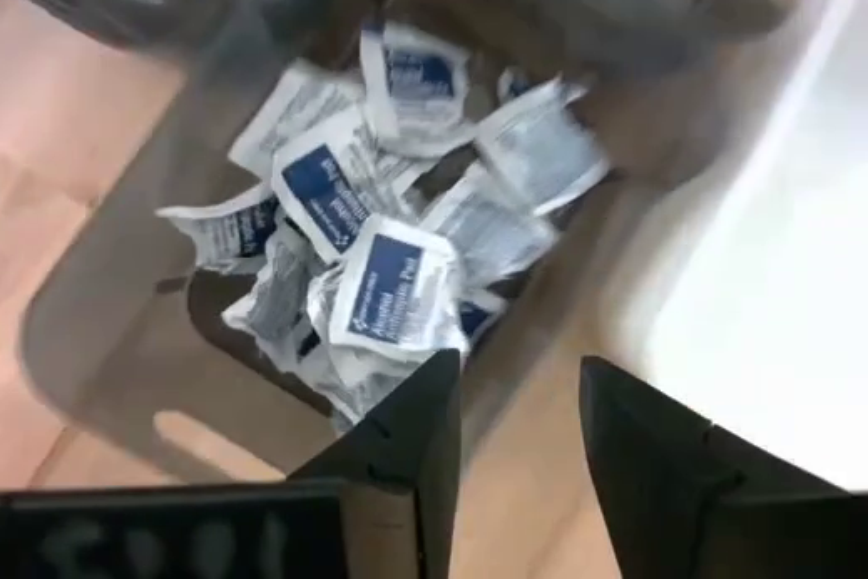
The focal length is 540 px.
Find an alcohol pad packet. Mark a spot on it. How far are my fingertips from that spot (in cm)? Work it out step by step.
Where the fingertips would meet: pixel (528, 377), depth ~ 11.0 cm
Alcohol pad packet: pixel (415, 76), depth ~ 21.2 cm
Ahead = object depth - fingertip depth = 21.2 - 11.0 = 10.2 cm
Right of the fingertips ~ -3.4 cm
Down from the fingertips ~ -10.0 cm
Distance = sqrt(ahead**2 + right**2 + down**2) = sqrt(10.2**2 + (-3.4)**2 + (-10.0)**2) = 14.7 cm
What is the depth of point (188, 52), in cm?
15.5
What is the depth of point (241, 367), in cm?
23.4
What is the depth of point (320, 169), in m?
0.185
